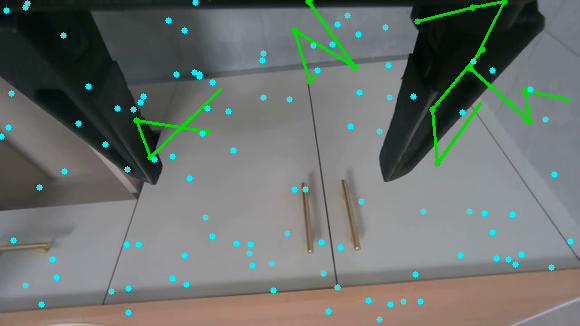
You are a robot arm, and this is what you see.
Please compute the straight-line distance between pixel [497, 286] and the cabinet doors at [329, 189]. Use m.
0.318 meters

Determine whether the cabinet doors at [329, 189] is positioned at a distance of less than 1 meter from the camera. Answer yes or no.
yes

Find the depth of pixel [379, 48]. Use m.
0.975 meters

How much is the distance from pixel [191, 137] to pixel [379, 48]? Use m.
0.662 meters

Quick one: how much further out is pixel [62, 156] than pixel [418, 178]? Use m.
0.160 meters

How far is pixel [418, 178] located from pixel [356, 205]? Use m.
0.145 meters

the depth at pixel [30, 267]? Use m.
0.569 meters

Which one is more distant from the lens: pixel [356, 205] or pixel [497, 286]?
pixel [356, 205]

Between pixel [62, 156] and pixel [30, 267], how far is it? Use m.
0.311 meters

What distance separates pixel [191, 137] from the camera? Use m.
0.758 meters

